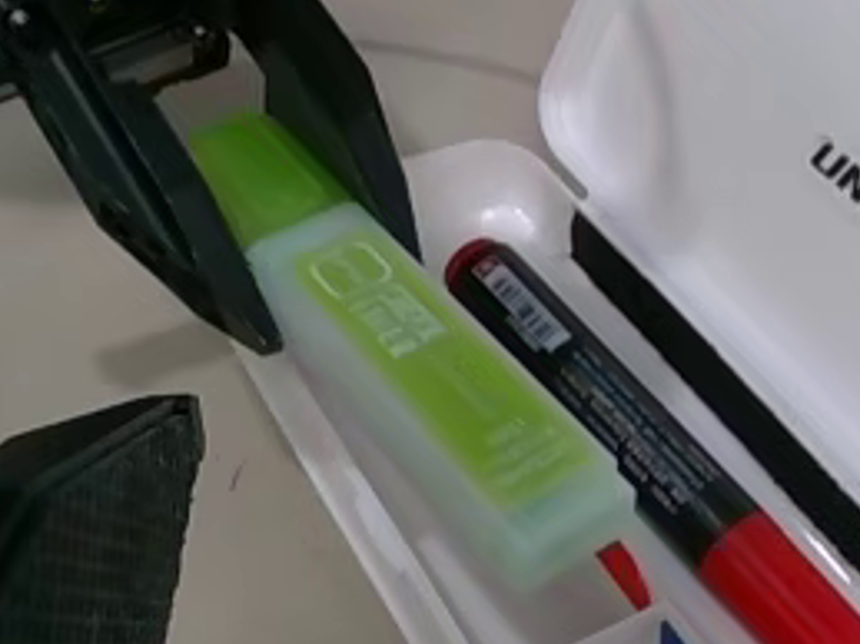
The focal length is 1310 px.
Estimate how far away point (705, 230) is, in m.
0.284
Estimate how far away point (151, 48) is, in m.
0.247
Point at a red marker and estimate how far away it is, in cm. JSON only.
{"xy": [642, 446], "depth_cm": 25.0}
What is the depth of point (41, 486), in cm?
7.6
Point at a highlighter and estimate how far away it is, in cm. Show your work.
Pixel: (413, 366)
Edges: (336, 404), (445, 297)
Size in pixels = sqrt((445 - 336)^2 + (404 - 297)^2) = 153 px
Actual size ≈ 2.6 cm
Depth = focal length * actual size / size in pixels = 1310 * 2.6 / 153 = 22.3 cm
